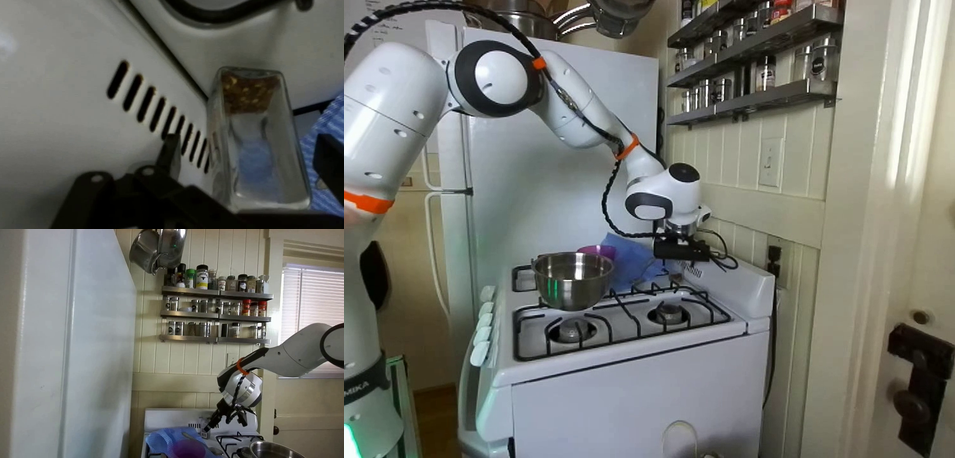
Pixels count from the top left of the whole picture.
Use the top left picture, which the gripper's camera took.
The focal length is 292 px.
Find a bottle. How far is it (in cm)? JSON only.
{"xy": [259, 141], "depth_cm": 15.4}
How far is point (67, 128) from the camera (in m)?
0.105
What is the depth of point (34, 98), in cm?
9.9
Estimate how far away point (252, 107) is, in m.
0.169
